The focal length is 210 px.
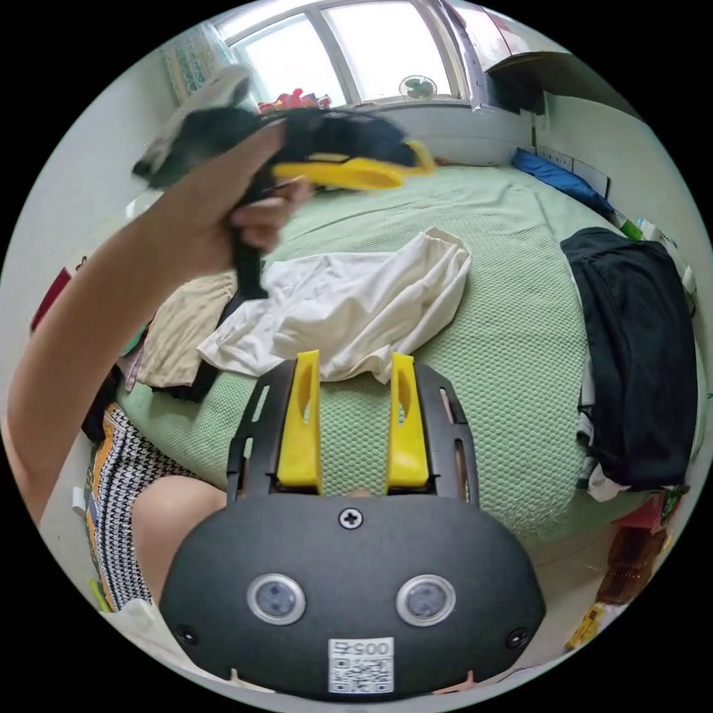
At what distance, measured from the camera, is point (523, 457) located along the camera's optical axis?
0.149 meters

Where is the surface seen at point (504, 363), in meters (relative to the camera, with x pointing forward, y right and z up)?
(0.198, 0.163, -0.005)

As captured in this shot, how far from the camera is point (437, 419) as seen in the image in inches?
3.01

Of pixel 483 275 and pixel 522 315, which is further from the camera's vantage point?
pixel 483 275

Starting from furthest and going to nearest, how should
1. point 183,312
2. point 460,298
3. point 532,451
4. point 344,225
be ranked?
point 344,225 > point 183,312 > point 460,298 > point 532,451

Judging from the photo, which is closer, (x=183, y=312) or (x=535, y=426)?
(x=535, y=426)

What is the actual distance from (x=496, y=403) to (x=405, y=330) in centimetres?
13.6

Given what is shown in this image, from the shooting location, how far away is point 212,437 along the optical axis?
276 millimetres

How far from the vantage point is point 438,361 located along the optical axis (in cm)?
22.8

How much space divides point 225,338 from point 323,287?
8.44 inches

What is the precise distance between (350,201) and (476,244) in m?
0.590

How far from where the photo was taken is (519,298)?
0.234 meters

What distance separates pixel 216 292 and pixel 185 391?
23.5cm

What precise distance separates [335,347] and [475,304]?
0.644 feet

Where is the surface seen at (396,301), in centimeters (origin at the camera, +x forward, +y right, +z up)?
(24.7, 4.6, 7.1)

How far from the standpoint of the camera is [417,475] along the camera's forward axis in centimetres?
6.0

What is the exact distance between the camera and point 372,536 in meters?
0.040

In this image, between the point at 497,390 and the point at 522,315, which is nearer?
the point at 497,390

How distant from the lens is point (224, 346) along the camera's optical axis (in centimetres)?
35.4

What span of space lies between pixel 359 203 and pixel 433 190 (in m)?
0.275

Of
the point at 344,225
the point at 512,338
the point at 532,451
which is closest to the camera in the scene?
the point at 532,451

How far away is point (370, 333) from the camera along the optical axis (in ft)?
0.802

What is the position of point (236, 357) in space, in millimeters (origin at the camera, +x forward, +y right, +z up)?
(337, -221, 2)
